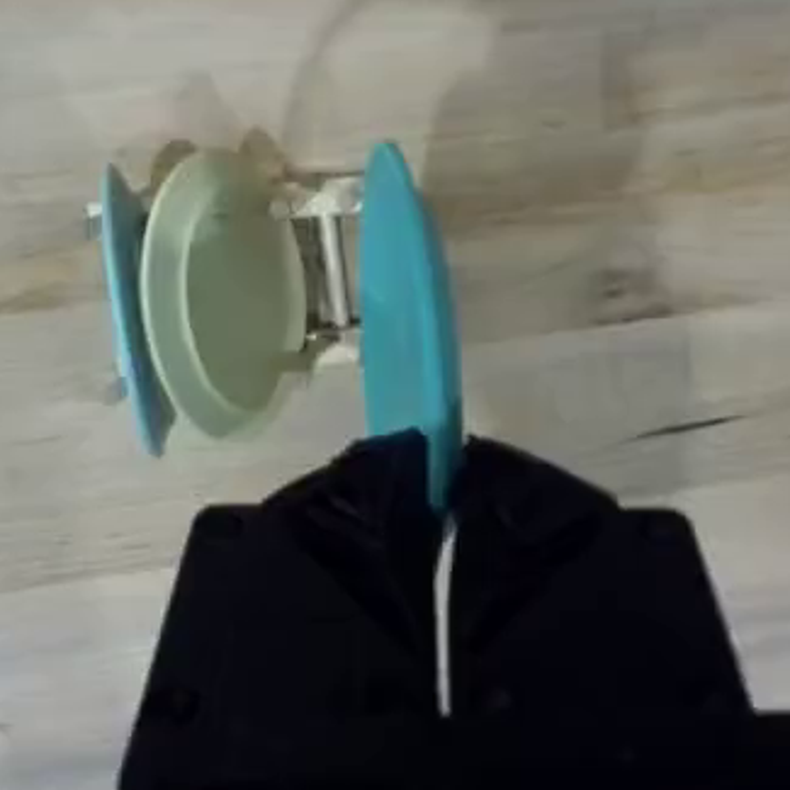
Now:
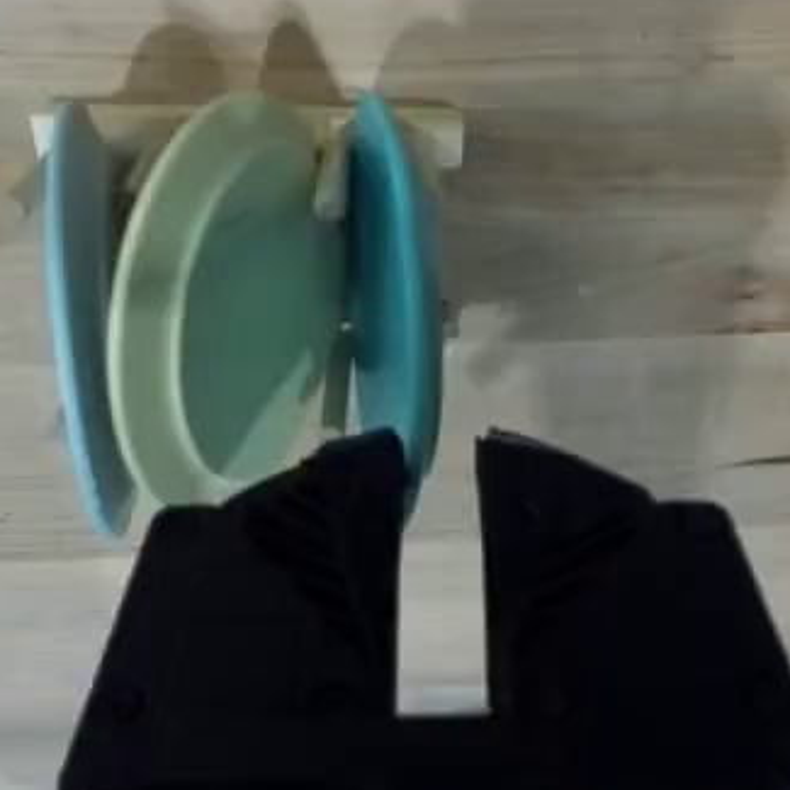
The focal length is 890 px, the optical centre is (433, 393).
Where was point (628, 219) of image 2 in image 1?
[514, 244]
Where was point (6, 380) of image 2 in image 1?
[70, 416]
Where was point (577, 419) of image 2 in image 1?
[507, 408]
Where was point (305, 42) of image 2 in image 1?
[272, 143]
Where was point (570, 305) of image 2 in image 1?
[483, 313]
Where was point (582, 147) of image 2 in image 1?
[470, 194]
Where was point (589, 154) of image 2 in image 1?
[477, 199]
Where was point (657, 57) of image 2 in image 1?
[510, 127]
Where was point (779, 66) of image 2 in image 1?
[595, 124]
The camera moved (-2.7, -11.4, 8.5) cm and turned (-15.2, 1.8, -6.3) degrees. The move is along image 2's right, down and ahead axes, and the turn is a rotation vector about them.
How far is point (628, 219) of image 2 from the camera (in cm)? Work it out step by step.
Match in image 1: (514, 244)
Lens distortion: small
Corrected for the turn = (514, 244) rotated by (15.2, -1.8, 6.3) degrees = (522, -6)
Disparity in y = -6 − 219 = -225 px
Pixels from centre = -6 − 393 = -399 px
Depth = (focal length × move down − pixels from centre × move ahead) / disparity = (890 × (-11.4) − (-399) × 8.5) / (-225) = (-10146 − (-3391.5)) / (-225) = -6754.5 / (-225) = 30.0 cm
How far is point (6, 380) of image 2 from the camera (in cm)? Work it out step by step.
Match in image 1: (70, 416)
Lens distortion: small
Corrected for the turn = (70, 416) rotated by (15.2, -1.8, 6.3) degrees = (36, 130)
Disparity in y = 130 − 380 = -250 px
Pixels from centre = 130 − 393 = -263 px
Depth = (focal length × move down − pixels from centre × move ahead) / disparity = (890 × (-11.4) − (-263) × 8.5) / (-250) = (-10146 − (-2235.5)) / (-250) = -7910.5 / (-250) = 31.6 cm
